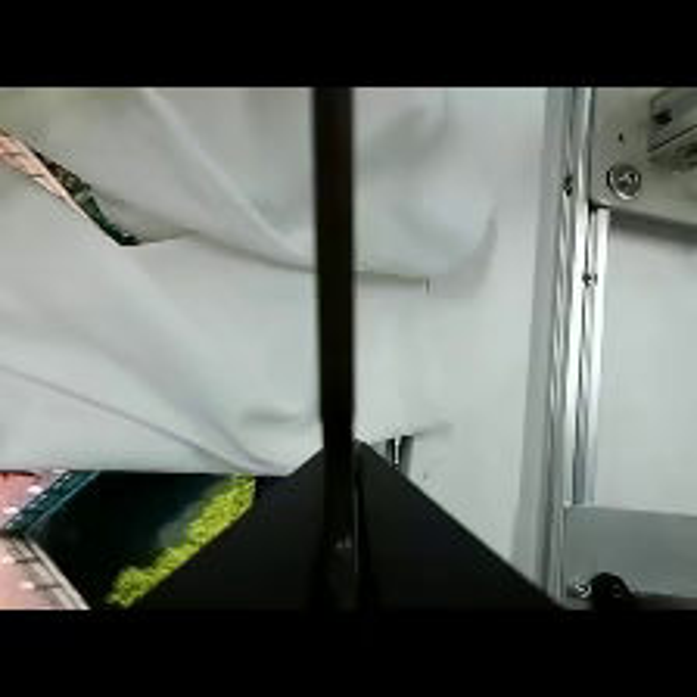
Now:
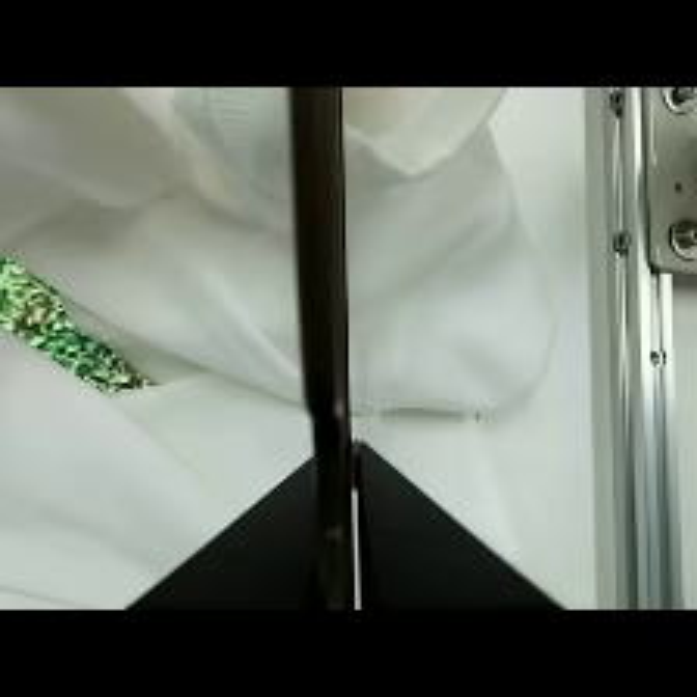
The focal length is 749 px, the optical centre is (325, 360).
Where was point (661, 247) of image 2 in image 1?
[600, 187]
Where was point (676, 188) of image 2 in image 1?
[619, 138]
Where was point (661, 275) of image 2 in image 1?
[598, 210]
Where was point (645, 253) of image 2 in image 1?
[585, 192]
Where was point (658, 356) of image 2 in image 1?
[590, 277]
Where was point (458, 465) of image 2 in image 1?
[399, 344]
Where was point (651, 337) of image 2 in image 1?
[585, 261]
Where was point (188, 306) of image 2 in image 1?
[182, 180]
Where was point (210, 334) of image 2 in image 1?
[197, 204]
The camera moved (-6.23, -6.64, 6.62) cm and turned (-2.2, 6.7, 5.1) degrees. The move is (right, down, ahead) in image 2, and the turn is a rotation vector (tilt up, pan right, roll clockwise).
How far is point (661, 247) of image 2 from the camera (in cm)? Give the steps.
Match in image 1: (600, 187)
Lens distortion: small
Corrected for the turn = (600, 187) rotated by (2.2, -6.7, -5.1) degrees = (490, 143)
Parallax in x = 490 - 661 = -171 px
Pixels from centre = 490 - 325 = 165 px
Depth = (focal length · move right - pixels from centre · move ahead) / parallax = (749 · (-6.23) - 165 · 6.62) / (-171) = (-4666.27 - 1092.3) / (-171) = -5758.57 / (-171) = 33.7 cm
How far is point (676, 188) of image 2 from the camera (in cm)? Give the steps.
Match in image 1: (619, 138)
Lens distortion: small
Corrected for the turn = (619, 138) rotated by (2.2, -6.7, -5.1) degrees = (504, 94)
Parallax in x = 504 - 676 = -172 px
Pixels from centre = 504 - 325 = 179 px
Depth = (focal length · move right - pixels from centre · move ahead) / parallax = (749 · (-6.23) - 179 · 6.62) / (-172) = (-4666.27 - 1184.98) / (-172) = -5851.25 / (-172) = 34.0 cm
